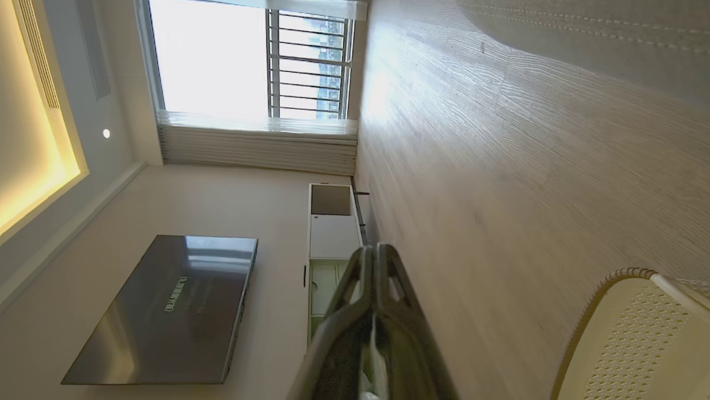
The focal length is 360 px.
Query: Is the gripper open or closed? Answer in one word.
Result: Closed
Query: Range to the spot at pixel (105, 192)? (in centimeters) Answer in JSON.
Result: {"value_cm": 311}
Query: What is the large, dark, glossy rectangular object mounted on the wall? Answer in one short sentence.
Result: It is a television.
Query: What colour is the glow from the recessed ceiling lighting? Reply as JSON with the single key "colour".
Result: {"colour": "yellow"}
Query: Any idea how far the spot at pixel (62, 54) is from the spot at pixel (481, 358)? (in centimeters) Answer in JSON.
Result: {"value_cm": 338}
